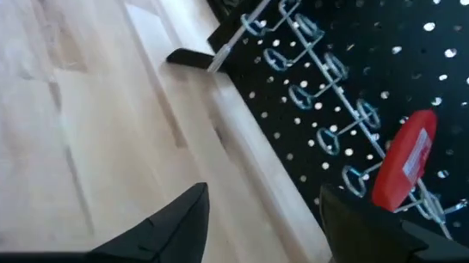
lateral correction for the red T-handled key at (402, 168): Right
the red T-handled key at (402, 168) axial distance ahead of gripper: 4.4 centimeters
